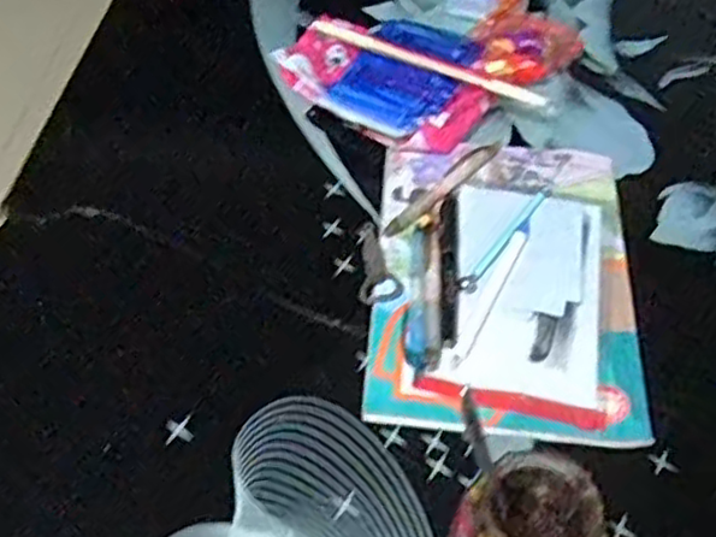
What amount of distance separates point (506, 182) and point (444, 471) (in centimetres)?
25.0

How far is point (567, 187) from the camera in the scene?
0.65 meters

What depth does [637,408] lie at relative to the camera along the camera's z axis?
1.743ft

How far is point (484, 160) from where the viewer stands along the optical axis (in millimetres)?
653

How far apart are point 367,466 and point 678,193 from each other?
34.6 centimetres

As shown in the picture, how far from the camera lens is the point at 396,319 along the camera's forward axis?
56.3 cm

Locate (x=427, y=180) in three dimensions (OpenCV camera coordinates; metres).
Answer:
(0.057, -0.072, 0.650)

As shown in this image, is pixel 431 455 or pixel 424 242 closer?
pixel 431 455

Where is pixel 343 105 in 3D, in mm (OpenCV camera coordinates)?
(-12, -139, 675)

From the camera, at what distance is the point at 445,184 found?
0.65 m

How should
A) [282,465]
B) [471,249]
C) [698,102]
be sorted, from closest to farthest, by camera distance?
[282,465], [471,249], [698,102]

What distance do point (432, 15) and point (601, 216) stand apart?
0.29 m

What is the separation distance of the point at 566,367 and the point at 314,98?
1.011 feet

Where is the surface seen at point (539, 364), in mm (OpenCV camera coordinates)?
(124, 65, 549)

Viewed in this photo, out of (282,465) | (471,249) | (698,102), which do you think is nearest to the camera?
(282,465)

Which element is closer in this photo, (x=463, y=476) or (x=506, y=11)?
(x=463, y=476)

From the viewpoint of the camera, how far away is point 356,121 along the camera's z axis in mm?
660

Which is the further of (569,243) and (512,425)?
(569,243)

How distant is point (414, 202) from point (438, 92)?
120mm

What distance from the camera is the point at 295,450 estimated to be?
518 millimetres

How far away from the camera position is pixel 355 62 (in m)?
0.72

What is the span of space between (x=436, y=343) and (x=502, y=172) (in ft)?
0.58

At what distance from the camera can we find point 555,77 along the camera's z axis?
73.4 centimetres
